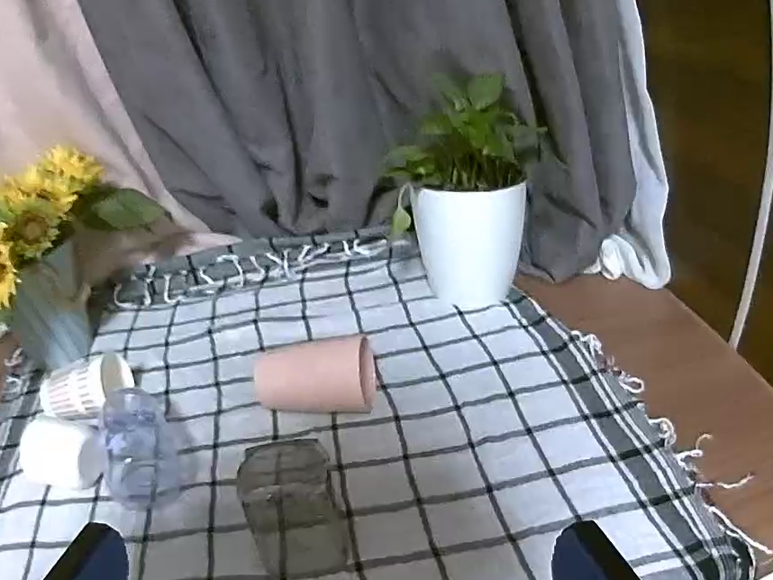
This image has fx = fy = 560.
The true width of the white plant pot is 0.12 metres.
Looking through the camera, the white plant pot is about 0.61 metres away.
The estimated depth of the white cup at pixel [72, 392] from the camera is 0.56 metres.
